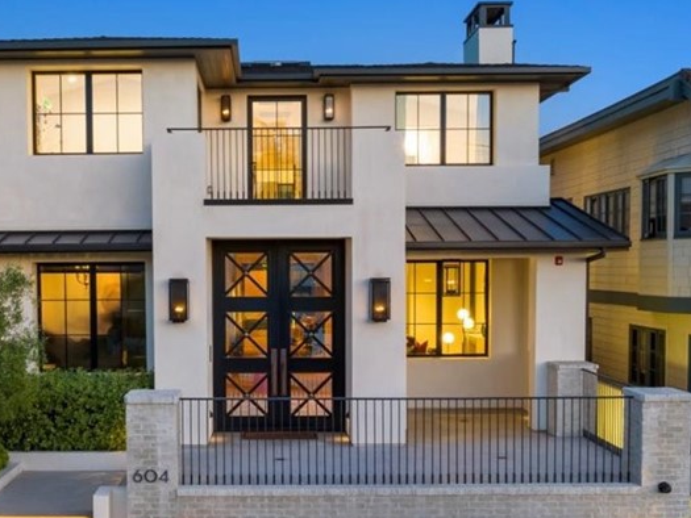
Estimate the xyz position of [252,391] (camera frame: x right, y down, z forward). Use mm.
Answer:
(-1532, 2160, 13364)

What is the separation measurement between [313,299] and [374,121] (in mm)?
4142

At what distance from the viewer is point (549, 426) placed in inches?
526

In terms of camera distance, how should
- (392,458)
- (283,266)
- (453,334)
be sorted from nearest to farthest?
(392,458)
(283,266)
(453,334)

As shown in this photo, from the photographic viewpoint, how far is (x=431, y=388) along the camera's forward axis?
15.9 m

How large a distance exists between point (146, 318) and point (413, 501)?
6.22m

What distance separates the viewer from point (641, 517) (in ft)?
34.3

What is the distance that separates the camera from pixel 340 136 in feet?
50.2

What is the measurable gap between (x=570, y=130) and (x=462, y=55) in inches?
159

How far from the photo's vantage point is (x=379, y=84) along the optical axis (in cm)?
1594

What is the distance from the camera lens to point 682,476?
34.4 ft

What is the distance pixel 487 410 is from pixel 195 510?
6935mm

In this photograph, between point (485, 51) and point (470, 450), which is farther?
point (485, 51)

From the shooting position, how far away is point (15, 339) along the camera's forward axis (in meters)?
11.8

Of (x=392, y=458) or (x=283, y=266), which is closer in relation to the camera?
(x=392, y=458)

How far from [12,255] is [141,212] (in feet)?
7.68

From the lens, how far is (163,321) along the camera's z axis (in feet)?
41.7

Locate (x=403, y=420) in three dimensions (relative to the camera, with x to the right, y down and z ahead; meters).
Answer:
(0.87, 2.48, 12.77)

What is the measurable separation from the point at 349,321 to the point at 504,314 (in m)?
4.08

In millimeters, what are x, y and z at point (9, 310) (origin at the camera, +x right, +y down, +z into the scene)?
(-5057, 773, 12057)

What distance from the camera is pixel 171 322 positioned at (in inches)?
500

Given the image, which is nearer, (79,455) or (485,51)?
(79,455)

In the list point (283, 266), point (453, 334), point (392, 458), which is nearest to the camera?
point (392, 458)
